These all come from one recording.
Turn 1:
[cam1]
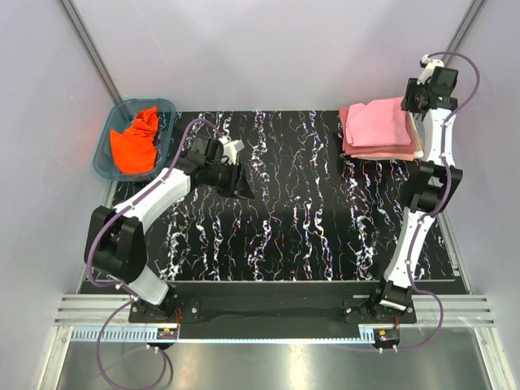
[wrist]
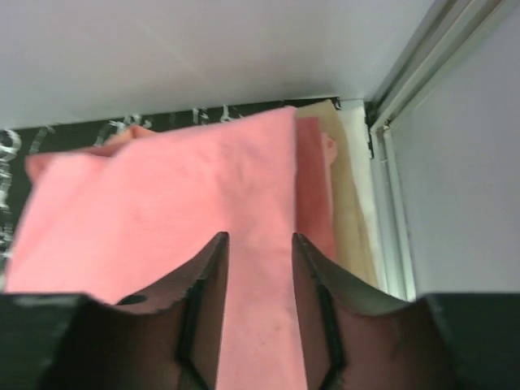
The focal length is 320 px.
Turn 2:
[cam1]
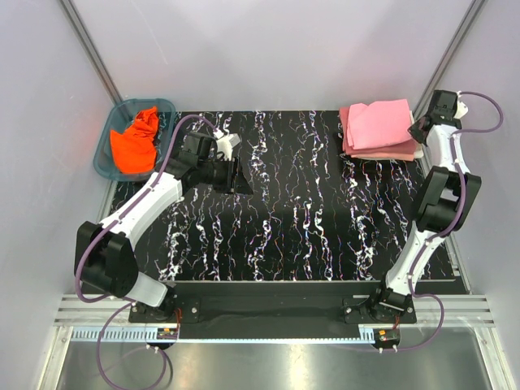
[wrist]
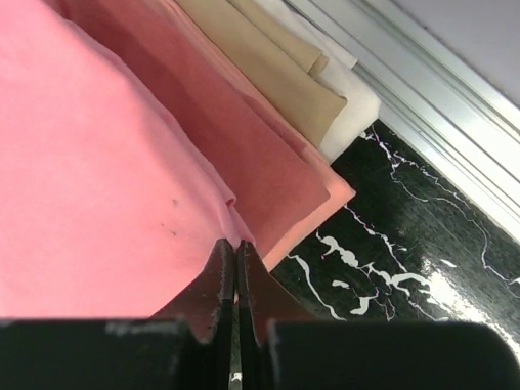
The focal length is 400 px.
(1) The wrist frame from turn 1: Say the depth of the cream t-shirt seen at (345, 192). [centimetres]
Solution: Roughly 28.3 cm from the viewpoint.
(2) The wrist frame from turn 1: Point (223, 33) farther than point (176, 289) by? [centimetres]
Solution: About 14.9 cm further away.
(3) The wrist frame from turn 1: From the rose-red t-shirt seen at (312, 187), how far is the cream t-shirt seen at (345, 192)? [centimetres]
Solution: Around 5.5 cm.
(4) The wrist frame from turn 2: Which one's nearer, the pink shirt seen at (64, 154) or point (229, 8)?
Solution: the pink shirt seen at (64, 154)
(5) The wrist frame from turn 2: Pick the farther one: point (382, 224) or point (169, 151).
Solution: Looks like point (382, 224).
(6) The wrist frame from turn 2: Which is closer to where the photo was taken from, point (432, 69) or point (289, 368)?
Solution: Pretty sure it's point (289, 368).
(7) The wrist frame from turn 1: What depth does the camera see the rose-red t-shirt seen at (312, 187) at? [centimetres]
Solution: Roughly 24.1 cm from the viewpoint.
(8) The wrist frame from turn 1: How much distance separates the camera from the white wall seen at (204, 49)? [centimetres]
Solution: Depth: 24.7 cm.
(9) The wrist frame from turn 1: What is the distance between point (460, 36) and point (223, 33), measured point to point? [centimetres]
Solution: 16.2 cm or so.
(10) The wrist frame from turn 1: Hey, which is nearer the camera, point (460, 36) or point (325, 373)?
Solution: Should be point (325, 373).
